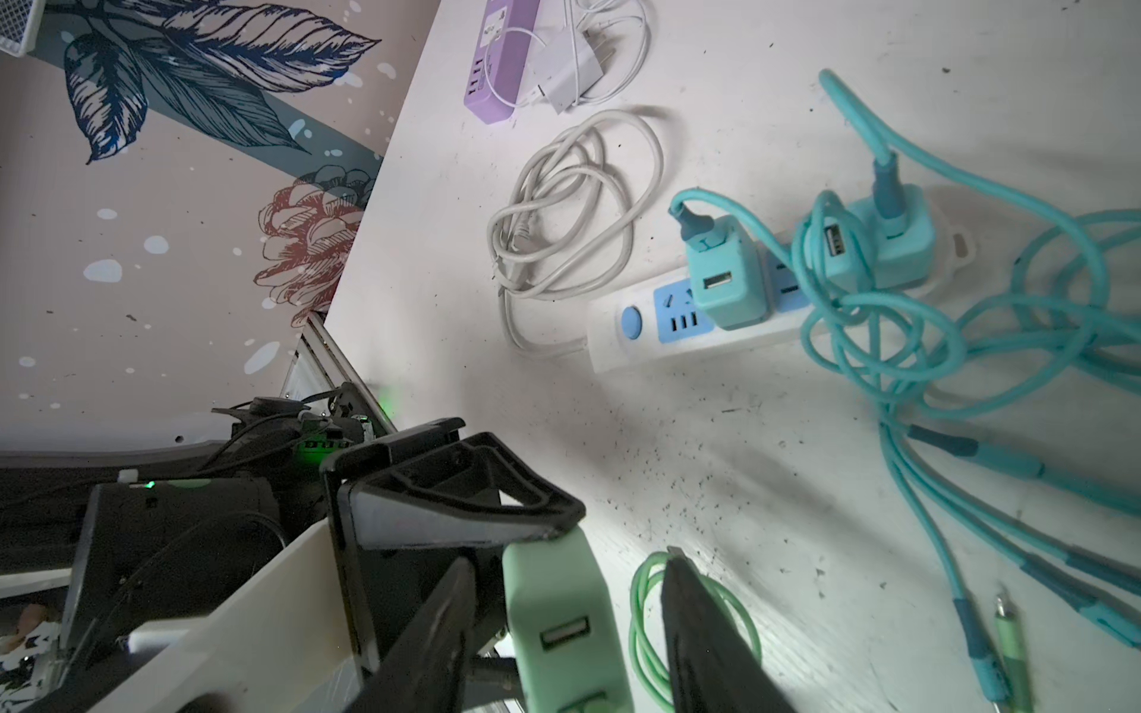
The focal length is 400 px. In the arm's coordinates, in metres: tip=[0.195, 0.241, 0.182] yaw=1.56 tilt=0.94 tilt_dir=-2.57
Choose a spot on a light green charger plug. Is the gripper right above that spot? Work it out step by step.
Light green charger plug: at (560, 615)
Where the gripper would land: (599, 566)
Offset right in the image ≈ -0.007 m
Offset up in the image ≈ -0.010 m
Image right, in the arm's axes = (cos(yaw), sin(yaw)) = (cos(1.56), sin(1.56)) = (0.011, 1.000)
Image up, in the arm's axes = (-sin(yaw), cos(yaw)) = (-1.000, 0.011)
Move = offset right × image right + offset up × image up = -0.007 × (0.011, 1.000) + (-0.010) × (-1.000, 0.011) = (0.010, -0.007) m
Goal = tip + move = (0.195, 0.241) + (0.010, -0.007) = (0.205, 0.234) m
Length of the move = √(0.010² + (-0.007)²) = 0.012 m
Lined up (within 0.02 m)? 0.012 < 0.02, so yes
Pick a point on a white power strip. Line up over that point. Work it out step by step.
White power strip: at (615, 352)
Where the gripper would land: (599, 566)
Offset right in the image ≈ -0.063 m, after correcting for the viewing angle (in raw pixels, the point is right of the landing spot)
Offset up in the image ≈ 0.093 m
Image right, in the arm's axes = (cos(yaw), sin(yaw)) = (cos(1.56), sin(1.56)) = (0.011, 1.000)
Image up, in the arm's axes = (-sin(yaw), cos(yaw)) = (-1.000, 0.011)
Move = offset right × image right + offset up × image up = -0.063 × (0.011, 1.000) + 0.093 × (-1.000, 0.011) = (-0.094, -0.062) m
Goal = tip + move = (0.195, 0.241) + (-0.094, -0.062) = (0.101, 0.179) m
Length of the move = √((-0.094)² + (-0.062)²) = 0.113 m
Lined up already (within 0.02 m)? 0.113 ≥ 0.02, so no
